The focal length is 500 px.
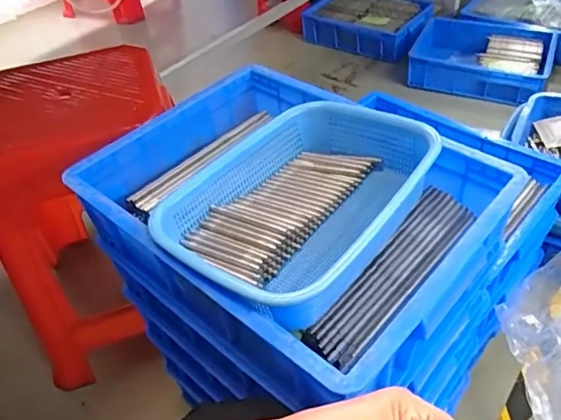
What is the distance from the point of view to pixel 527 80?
1.417 m

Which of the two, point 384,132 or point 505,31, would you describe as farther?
point 505,31

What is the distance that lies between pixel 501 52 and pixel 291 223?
52.73 inches

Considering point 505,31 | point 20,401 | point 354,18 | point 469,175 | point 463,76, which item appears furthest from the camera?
point 354,18

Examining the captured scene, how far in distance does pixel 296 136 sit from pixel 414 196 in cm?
16.4

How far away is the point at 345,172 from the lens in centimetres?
59.8

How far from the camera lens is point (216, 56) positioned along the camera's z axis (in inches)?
65.59

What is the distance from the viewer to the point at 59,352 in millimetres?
906

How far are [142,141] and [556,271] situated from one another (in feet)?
2.574

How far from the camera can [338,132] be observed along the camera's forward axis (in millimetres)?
609

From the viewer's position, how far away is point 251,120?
28.48 inches

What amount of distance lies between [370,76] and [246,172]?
3.946ft

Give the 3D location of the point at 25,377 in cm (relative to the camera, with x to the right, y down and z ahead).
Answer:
(-45.8, 30.2, 92.9)

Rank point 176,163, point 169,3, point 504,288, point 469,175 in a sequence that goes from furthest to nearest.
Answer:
1. point 169,3
2. point 504,288
3. point 176,163
4. point 469,175

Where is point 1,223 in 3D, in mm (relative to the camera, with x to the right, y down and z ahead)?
(-365, 18, 676)

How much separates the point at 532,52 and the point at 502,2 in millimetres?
398

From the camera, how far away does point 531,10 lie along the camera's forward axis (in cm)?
164.8

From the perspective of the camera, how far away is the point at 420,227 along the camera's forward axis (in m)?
0.563

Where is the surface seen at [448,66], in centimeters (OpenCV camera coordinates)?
(51.2, -43.8, 149.1)

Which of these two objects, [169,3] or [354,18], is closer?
[354,18]

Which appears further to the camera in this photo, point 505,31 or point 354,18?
point 354,18

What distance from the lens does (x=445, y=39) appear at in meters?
1.683

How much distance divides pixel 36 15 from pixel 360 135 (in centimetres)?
203.2
